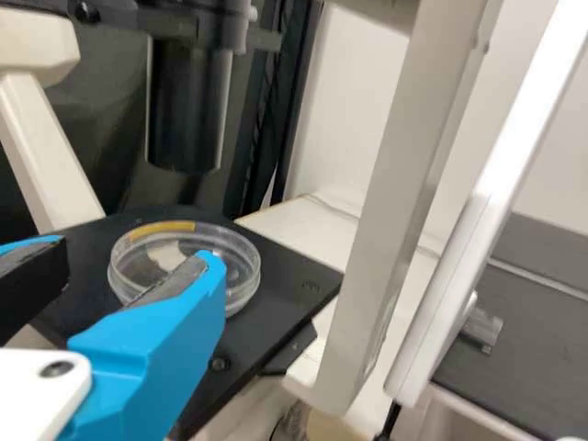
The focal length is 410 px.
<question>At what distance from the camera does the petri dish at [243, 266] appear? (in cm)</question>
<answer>around 26.8 cm</answer>
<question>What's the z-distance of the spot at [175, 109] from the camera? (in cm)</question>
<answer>around 21.1 cm</answer>
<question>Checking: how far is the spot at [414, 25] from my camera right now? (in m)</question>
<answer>around 0.150 m</answer>
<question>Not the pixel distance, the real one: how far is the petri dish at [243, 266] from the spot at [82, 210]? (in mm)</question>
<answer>around 172 mm</answer>
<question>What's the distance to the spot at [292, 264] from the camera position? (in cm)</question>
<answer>around 30.7 cm</answer>
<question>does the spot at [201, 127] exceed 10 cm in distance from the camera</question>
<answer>yes</answer>
